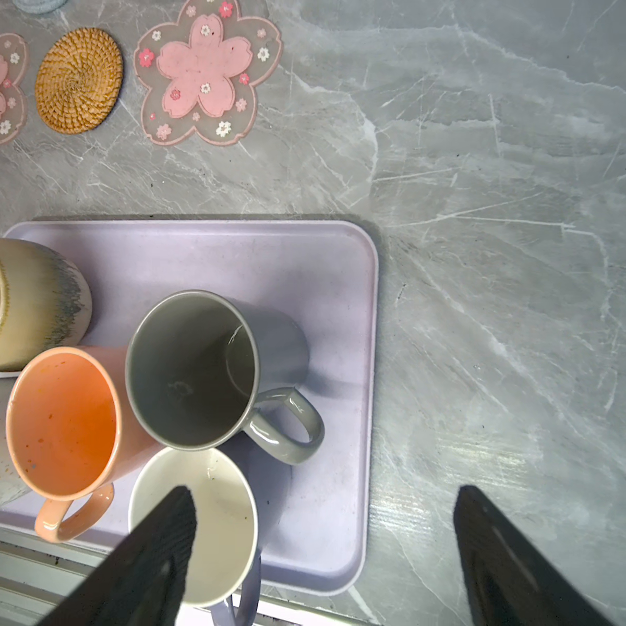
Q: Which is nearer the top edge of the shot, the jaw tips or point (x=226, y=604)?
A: The jaw tips are nearer the top of the shot than point (x=226, y=604).
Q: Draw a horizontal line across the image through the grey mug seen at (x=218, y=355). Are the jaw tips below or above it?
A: In the image, the jaw tips are below the grey mug seen at (x=218, y=355).
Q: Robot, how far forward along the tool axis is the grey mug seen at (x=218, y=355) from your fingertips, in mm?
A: 181 mm or so.
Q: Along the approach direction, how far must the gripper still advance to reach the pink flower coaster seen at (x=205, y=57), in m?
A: 0.341 m.
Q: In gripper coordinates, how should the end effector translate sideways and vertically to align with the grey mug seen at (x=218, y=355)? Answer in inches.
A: To line the gripper up with the grey mug seen at (x=218, y=355) in its own frame, it should move 3.6 in left and 3.0 in down.
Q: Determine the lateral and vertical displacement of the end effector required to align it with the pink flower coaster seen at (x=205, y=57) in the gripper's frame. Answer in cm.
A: It's 11.9 cm left and 13.7 cm up in the gripper's frame.
